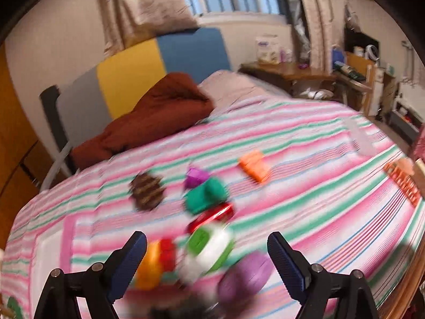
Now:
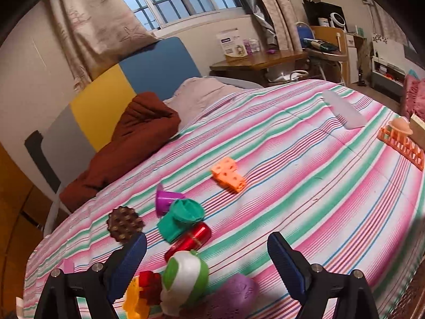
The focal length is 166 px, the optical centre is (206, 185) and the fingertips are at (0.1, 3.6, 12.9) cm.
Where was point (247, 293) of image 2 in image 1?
[264, 268]
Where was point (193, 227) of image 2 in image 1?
[218, 205]
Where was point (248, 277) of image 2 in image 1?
[265, 256]
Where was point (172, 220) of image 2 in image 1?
[199, 194]
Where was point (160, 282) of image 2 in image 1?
[179, 251]
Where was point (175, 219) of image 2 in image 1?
[203, 194]
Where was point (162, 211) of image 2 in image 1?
[190, 184]
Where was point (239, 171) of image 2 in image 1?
[263, 166]
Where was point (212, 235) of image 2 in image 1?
[234, 215]
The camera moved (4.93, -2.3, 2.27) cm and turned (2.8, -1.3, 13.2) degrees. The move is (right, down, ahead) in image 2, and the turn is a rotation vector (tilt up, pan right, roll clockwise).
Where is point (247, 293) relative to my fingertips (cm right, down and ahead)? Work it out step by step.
Match in image 1: (264, 268)
Lens distortion: too large to triangulate
Estimated depth ≈ 13.5 cm
Right of the camera ≈ 4.0 cm
Down from the camera ≈ 10.6 cm
From the fingertips = (right, down, depth) − fingertips = (4.0, 10.6, 13.5) − (0.1, 3.6, 12.9) = (3.9, 7.0, 0.6) cm
Between the fingers? no
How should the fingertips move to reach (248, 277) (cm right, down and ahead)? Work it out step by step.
Match in image 1: (265, 256)
Lens distortion: too large to triangulate
Estimated depth ≈ 14.8 cm
Right of the camera ≈ 4.3 cm
Down from the camera ≈ 9.5 cm
From the fingertips = (right, down, depth) − fingertips = (4.3, 9.5, 14.8) − (0.1, 3.6, 12.9) = (4.2, 5.9, 1.9) cm
Between the fingers? no
